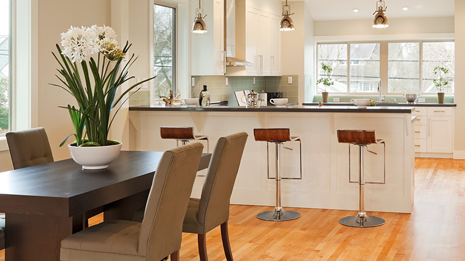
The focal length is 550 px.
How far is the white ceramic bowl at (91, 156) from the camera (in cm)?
290.4
